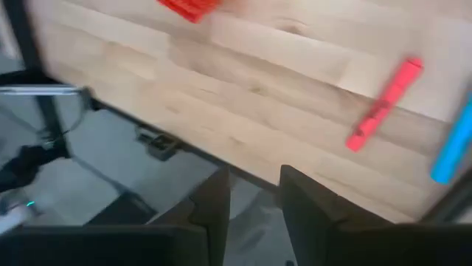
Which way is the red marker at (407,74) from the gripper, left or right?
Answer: right
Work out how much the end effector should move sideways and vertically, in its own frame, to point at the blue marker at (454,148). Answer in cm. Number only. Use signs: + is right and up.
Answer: [22.5, -4.7]
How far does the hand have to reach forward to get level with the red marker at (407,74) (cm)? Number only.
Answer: 15.9
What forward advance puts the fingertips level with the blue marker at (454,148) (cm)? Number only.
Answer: 13.6
